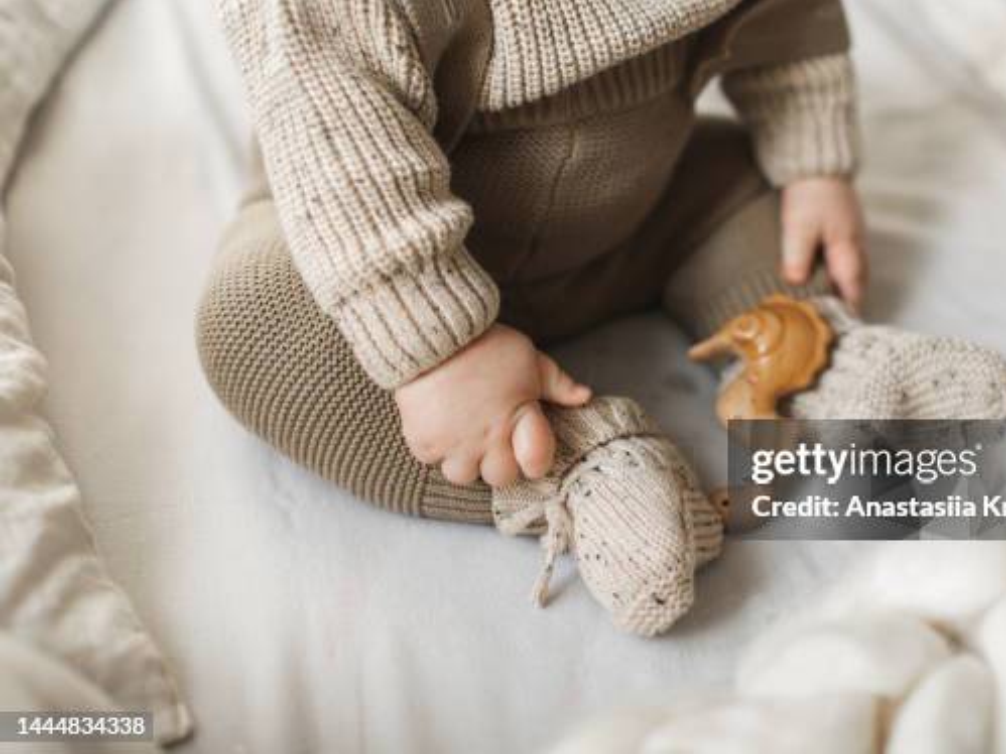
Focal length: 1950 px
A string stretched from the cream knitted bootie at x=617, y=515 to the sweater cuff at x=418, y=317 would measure 119 millimetres.
